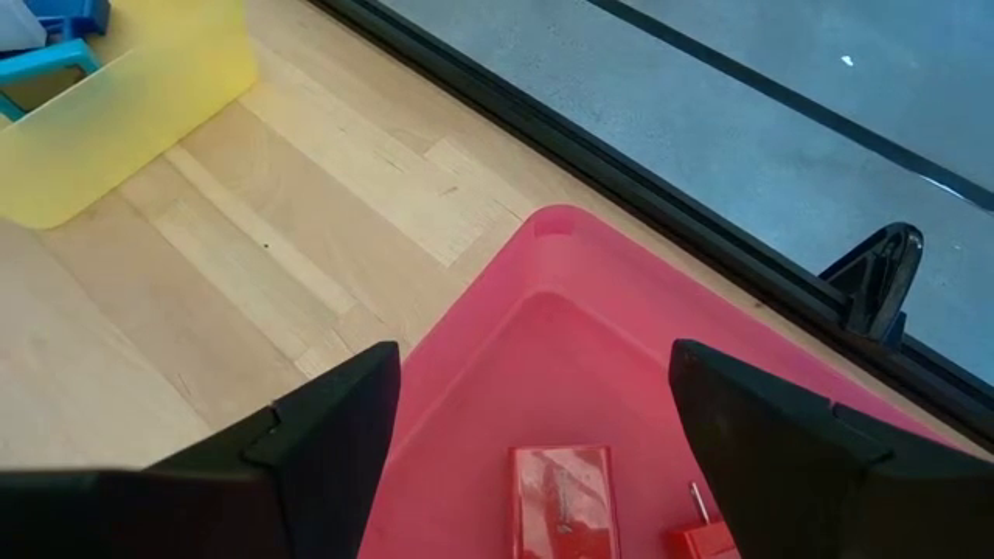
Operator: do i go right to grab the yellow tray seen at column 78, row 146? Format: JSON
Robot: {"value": false}
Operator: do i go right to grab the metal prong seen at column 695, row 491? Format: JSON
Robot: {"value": true}
